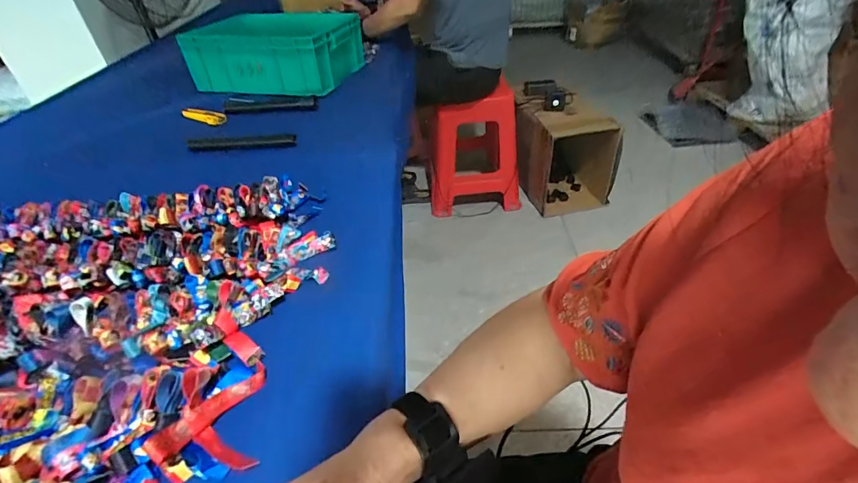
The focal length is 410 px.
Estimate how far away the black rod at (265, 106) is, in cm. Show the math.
Edge pixels: (223, 105), (318, 104)
Physical size: about 22.1 cm
Apparent size = sqrt((318 - 223)^2 + (105 - 104)^2) = 95 px
Distance = focal length * physical size / apparent size = 410 * 22.1 / 95 = 95.4 cm
